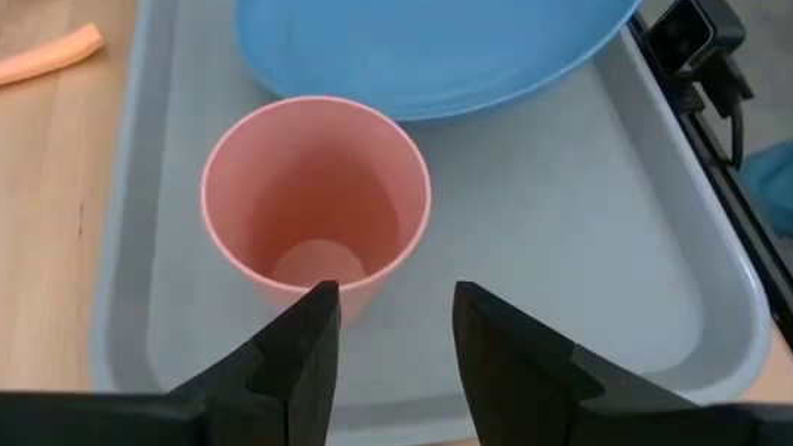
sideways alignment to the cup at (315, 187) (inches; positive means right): -1
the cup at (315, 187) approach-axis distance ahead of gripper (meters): 0.13
